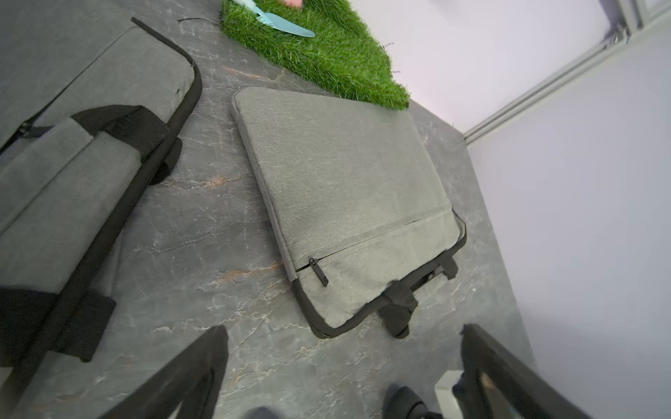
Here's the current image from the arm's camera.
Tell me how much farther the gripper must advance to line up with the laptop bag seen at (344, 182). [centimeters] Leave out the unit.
24.1
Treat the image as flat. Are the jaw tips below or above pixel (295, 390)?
above
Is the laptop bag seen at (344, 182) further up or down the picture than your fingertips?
up
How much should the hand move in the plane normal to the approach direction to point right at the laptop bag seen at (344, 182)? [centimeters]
1.2 right; 3.0 down
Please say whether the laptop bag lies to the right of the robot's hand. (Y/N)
Y
